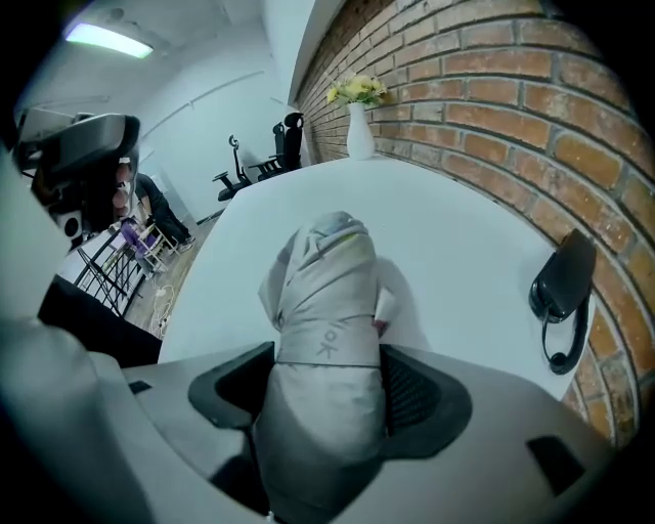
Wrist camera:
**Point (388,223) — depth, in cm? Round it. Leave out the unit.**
21

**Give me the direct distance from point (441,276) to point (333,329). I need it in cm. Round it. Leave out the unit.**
13

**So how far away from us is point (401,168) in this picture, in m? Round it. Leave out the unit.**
0.38

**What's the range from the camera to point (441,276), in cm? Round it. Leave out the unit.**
13

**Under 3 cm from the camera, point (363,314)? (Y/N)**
N

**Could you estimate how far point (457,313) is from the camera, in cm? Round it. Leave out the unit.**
11

